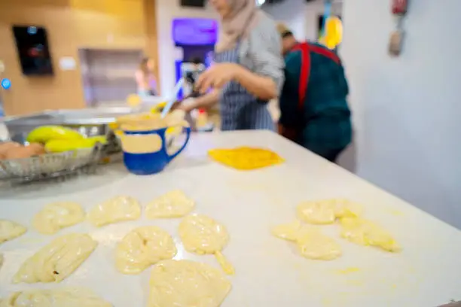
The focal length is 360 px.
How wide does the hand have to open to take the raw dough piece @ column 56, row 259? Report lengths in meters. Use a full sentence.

The true width of the raw dough piece @ column 56, row 259 is 0.049 m.

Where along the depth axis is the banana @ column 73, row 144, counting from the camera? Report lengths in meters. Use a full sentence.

The camera is separated from the banana @ column 73, row 144 by 0.716 m.

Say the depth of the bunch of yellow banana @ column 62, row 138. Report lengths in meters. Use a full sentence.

The distance between the lens and the bunch of yellow banana @ column 62, row 138 is 0.739 m.

